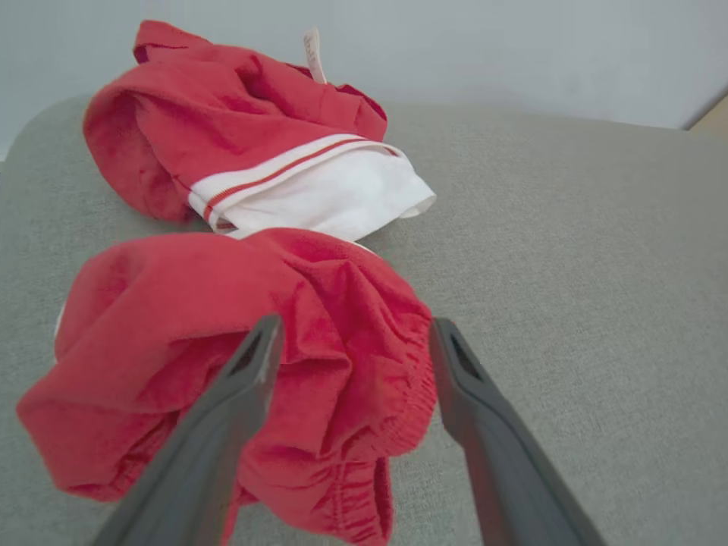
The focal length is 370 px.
(1) For this image, is the camera closer to the surface at (610, 265) or not, when compared with the surface at (95, 61)? Return a boolean.
Solution: True
(2) Say how much deeper the surface at (629, 61) sits than the surface at (31, 343). [m] Digits only.
Solution: 0.475
(3) Is the surface at (440, 460) less than 0.1 m away from where the picture was taken? Return a boolean.
Solution: False
(4) Which of these two is further from the camera: the surface at (154, 129), the surface at (726, 206)?
Solution: surface at (726, 206)
